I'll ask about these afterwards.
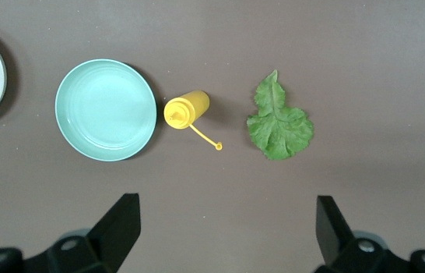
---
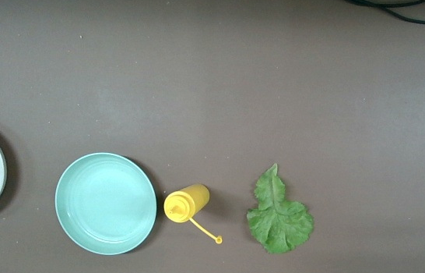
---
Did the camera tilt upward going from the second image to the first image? no
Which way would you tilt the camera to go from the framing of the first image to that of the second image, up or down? up
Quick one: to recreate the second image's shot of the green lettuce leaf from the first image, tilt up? yes
